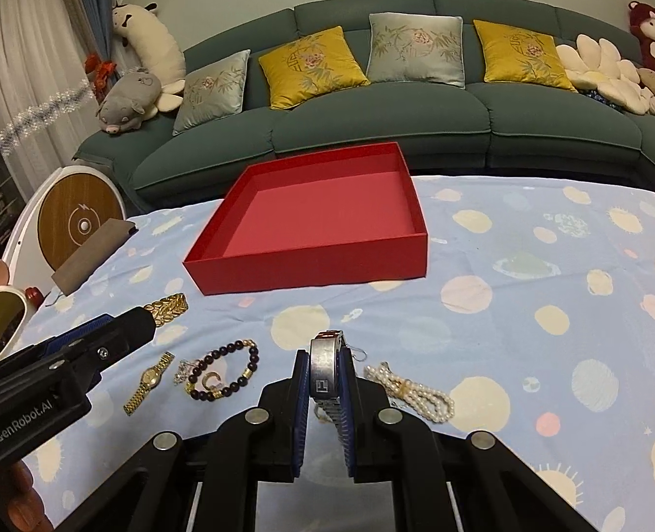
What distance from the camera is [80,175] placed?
88.1 centimetres

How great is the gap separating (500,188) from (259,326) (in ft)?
1.15

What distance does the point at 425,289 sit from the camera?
0.26 m

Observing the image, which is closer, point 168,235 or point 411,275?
point 411,275

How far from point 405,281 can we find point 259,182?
0.31 meters

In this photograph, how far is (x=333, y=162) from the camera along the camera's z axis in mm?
442

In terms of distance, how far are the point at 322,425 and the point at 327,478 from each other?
0.130 ft

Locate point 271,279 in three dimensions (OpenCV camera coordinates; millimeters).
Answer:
(-54, 12, 289)

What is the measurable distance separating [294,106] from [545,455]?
1280 millimetres

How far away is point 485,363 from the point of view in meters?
0.19

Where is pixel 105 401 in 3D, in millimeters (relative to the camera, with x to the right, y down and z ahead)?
(-228, 137, 224)

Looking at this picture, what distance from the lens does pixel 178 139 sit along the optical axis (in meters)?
1.13

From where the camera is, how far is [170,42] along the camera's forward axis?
4.256ft

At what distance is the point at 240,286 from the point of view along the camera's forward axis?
30.1 cm

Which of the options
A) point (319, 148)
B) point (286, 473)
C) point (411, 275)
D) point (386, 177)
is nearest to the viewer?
point (286, 473)

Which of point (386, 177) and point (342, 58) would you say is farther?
point (342, 58)

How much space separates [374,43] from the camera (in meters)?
1.06

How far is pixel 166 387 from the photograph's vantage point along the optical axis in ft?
0.77

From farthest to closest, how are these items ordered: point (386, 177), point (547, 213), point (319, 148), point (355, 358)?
point (319, 148)
point (386, 177)
point (547, 213)
point (355, 358)

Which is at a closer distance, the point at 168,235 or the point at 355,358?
the point at 355,358

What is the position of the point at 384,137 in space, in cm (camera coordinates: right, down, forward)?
(16.9, -38.5, 83.4)

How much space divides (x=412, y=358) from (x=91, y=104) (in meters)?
1.89

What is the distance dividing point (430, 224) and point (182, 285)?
30.5 cm
